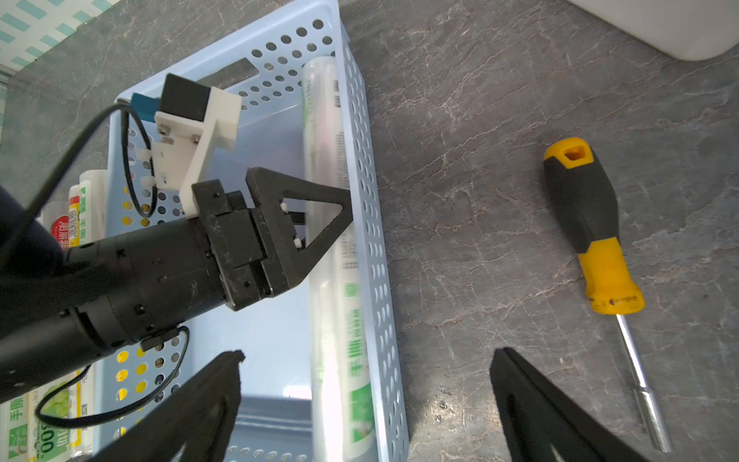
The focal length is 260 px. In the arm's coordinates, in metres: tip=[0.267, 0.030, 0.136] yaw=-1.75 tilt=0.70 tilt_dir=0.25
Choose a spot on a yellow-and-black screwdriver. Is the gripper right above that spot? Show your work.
Yellow-and-black screwdriver: pixel (578, 185)
Spot straight below the gripper: (417, 315)
Gap right in the image ≈ 0.108 m
Gap up in the image ≈ 0.086 m
Image right, in the arm's axes = (cos(yaw), sin(yaw)) = (cos(-1.75), sin(-1.75)) = (-0.178, -0.984)
Image up, in the arm's axes = (-sin(yaw), cos(yaw)) = (0.984, -0.178)
Move = gap right · image right + gap up · image up = 0.108 · (-0.178, -0.984) + 0.086 · (0.984, -0.178) = (0.065, -0.122) m
New position = tip + move = (0.267, 0.030) + (0.065, -0.122) = (0.332, -0.092) m
Distance to move = √(0.065² + (-0.122)²) = 0.138 m
Lined up (within 0.02 m)? 0.138 ≥ 0.02, so no
